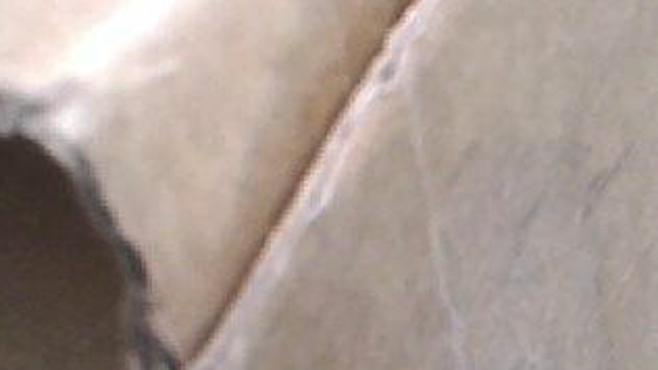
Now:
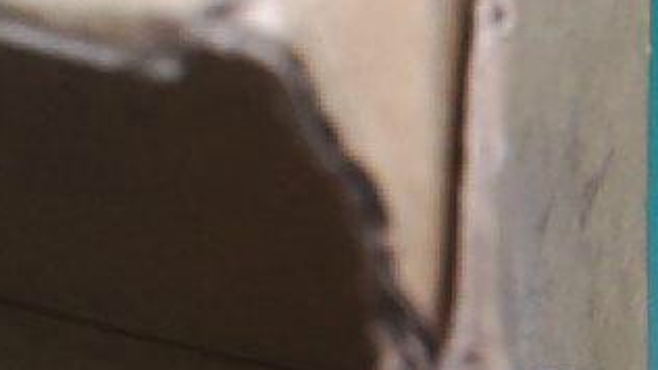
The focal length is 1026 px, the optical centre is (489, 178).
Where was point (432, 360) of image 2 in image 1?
moved
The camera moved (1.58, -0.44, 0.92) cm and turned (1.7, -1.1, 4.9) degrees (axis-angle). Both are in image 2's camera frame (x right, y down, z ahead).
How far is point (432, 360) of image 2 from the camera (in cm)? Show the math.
Same point in image 1: it moved, so can't triangulate
Depth by eye ≈ 9.0 cm
